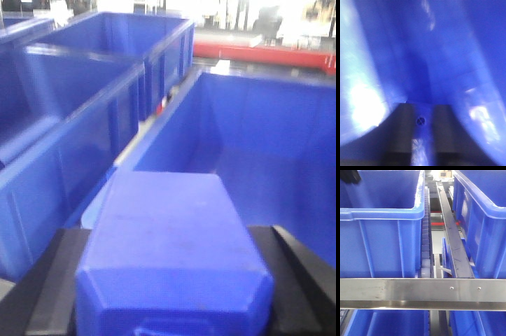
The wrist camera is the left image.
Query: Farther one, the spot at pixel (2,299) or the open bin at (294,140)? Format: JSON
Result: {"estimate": "open bin at (294,140)"}
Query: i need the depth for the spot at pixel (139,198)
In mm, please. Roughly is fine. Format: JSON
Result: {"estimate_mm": 97}
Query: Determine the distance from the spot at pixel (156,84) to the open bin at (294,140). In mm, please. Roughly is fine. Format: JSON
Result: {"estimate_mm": 346}
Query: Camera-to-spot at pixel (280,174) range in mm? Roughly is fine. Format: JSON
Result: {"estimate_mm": 681}
